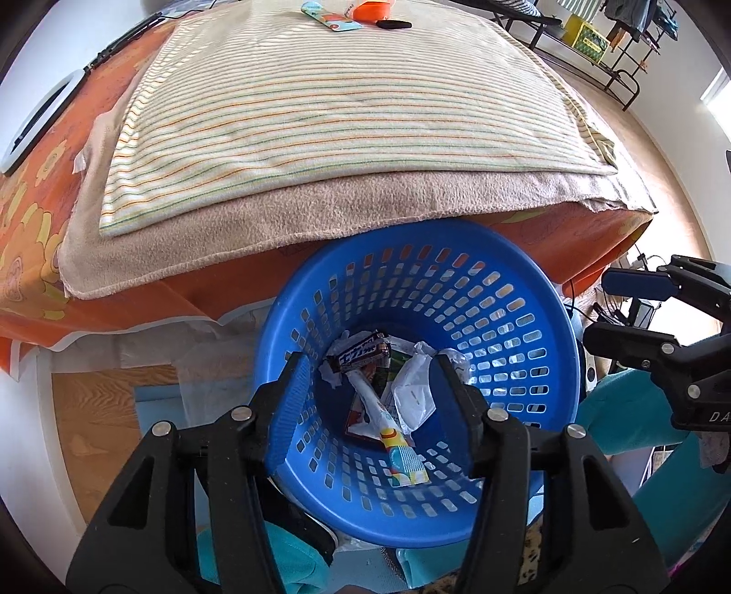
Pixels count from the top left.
In this image, which is closer: the spot located at (413, 395) or the long printed wrapper located at (392, 441)?
long printed wrapper
how far is the long printed wrapper located at (392, 441) from the striped towel located at (338, 105) in real life
Use cm. A rough figure will do. Just the number.
30
Length of the straight line joining the spot located at (413, 395) and the blue slotted basket located at (525, 338) in cm? A rough figure will do. Just the number.
15
Need depth of the striped towel located at (338, 105) from the camera. Use cm. A rough figure will do. Just the number.
16
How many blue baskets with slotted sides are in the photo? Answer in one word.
One
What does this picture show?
A blue slotted basket holding wrappers and plastic sits below a table covered with an orange patterned cloth, a beige towel and a striped cloth, with black gripper parts at the edges of the view.
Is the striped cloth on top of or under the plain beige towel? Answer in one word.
On
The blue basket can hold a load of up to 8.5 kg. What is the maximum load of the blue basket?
The blue basket can hold up to 8.5 kg.
